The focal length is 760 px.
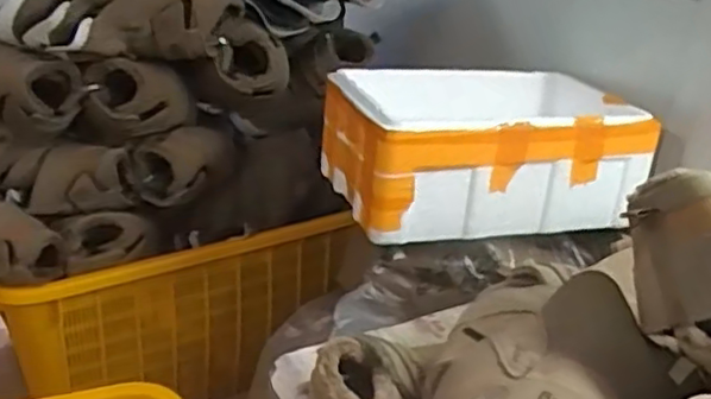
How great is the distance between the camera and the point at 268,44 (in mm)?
1171

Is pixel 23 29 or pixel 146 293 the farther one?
pixel 146 293

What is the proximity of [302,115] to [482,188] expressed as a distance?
20.45 inches

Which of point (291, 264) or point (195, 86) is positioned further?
point (291, 264)

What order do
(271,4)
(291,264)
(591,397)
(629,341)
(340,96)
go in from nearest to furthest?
(591,397), (629,341), (340,96), (271,4), (291,264)

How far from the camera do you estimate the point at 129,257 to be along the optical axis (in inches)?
49.55

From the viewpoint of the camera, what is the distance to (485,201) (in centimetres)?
98.2

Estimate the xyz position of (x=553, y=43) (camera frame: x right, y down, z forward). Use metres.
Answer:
(0.369, -0.291, 1.406)

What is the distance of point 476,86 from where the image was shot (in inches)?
48.11

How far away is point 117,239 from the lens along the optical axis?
123.7 centimetres

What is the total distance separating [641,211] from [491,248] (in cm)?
45.7

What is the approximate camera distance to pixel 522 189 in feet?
3.25

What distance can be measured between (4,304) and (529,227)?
83.7 cm

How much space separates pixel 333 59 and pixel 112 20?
391mm

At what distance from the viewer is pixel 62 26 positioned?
1.07 metres

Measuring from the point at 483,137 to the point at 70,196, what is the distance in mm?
688

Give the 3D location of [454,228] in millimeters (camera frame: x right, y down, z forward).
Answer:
(130, 38, 992)

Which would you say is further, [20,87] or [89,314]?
[89,314]

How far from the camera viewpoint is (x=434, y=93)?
1209 mm

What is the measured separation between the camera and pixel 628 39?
1.34 meters

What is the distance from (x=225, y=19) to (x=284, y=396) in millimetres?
607

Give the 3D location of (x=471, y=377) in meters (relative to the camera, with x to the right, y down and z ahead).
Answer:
(0.089, 0.137, 0.581)

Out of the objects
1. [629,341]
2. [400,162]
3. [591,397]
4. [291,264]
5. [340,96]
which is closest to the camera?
[591,397]
